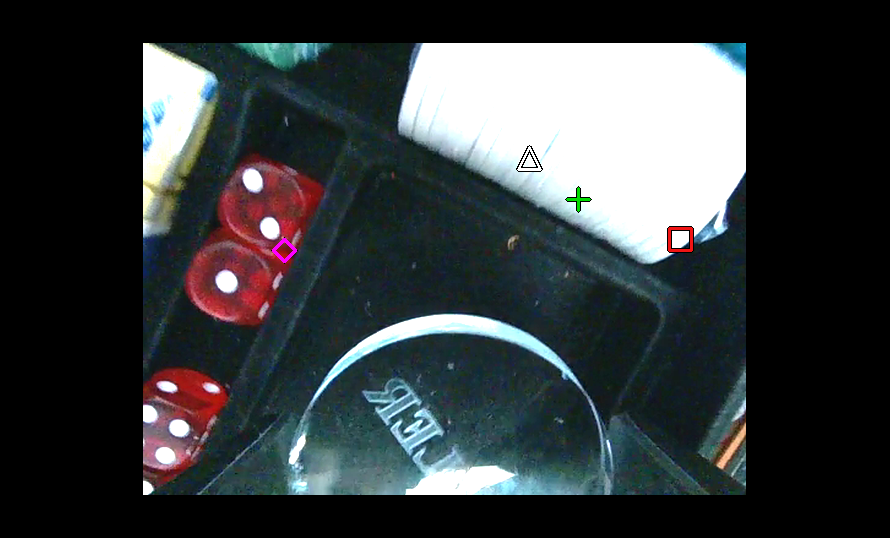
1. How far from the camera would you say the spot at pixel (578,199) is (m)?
0.083 meters
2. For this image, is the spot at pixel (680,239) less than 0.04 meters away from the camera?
no
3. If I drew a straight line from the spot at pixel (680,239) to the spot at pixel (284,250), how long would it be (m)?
0.075 meters
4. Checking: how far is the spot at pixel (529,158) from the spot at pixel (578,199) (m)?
0.012 meters
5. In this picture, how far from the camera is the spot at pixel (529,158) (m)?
0.079 meters
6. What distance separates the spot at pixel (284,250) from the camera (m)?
0.098 meters
